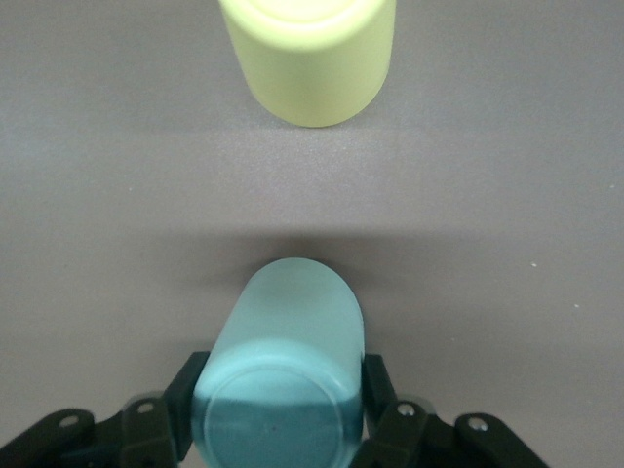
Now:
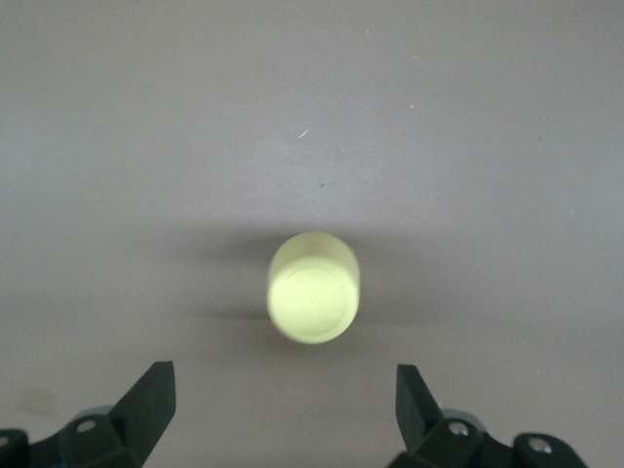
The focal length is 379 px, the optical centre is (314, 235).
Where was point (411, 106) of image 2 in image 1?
out of view
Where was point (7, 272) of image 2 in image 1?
out of view
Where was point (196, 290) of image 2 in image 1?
[125, 88]
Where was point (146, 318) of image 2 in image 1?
[51, 141]
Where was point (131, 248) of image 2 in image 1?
[15, 22]
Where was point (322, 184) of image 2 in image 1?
out of view
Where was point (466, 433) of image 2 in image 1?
on the gripper
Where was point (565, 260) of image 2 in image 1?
out of view
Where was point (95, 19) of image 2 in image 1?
out of view
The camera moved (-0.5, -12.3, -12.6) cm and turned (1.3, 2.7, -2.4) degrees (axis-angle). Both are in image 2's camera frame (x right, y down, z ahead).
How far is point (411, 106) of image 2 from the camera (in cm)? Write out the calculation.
Same point in image 1: out of view, so can't triangulate
Depth by eye ≈ 30.6 cm
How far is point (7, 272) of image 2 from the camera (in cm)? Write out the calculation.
Same point in image 1: out of view, so can't triangulate
Depth by eye ≈ 31.8 cm
